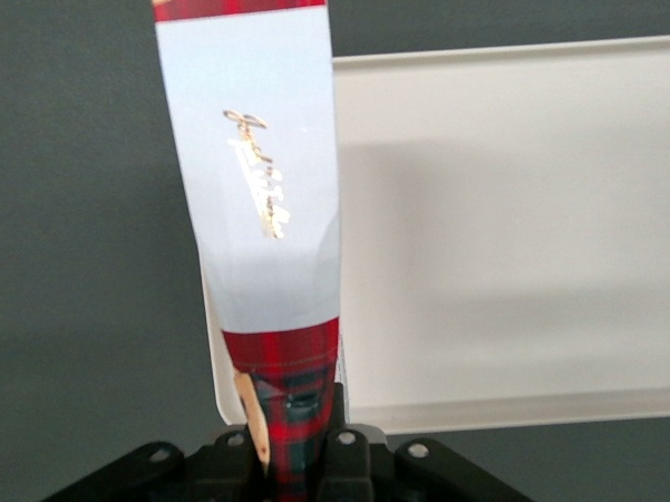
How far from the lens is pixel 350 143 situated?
1.000 ft

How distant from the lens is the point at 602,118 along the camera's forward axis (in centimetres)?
30.6

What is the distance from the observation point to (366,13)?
11.63 inches

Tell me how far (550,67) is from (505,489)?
0.295m

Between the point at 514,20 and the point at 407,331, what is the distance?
0.230 m

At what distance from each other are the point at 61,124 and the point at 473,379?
13.97 inches

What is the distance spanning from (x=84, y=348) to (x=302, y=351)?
28.0 centimetres

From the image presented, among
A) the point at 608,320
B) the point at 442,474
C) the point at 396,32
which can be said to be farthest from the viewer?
the point at 608,320

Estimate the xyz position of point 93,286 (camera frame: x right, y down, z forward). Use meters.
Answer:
(-0.180, 0.026, 0.318)

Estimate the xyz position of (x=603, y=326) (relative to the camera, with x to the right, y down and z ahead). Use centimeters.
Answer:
(20.4, 5.7, 32.8)

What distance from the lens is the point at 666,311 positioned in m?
0.326

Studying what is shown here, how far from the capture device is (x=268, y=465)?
12.5 centimetres

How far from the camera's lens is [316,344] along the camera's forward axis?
0.119 metres

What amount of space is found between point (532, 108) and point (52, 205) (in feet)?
1.140

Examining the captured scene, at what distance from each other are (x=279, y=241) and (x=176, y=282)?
0.758 feet

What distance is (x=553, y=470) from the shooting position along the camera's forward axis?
1.139 ft

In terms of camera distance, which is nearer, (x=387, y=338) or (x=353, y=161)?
(x=353, y=161)

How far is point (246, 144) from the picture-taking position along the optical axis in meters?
0.109

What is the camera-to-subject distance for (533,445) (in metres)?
0.345

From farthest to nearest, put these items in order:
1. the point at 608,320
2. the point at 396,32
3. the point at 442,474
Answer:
the point at 608,320
the point at 396,32
the point at 442,474

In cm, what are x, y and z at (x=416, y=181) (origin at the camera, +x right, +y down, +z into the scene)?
(5.8, -4.9, 31.0)

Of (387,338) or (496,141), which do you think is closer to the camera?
(496,141)
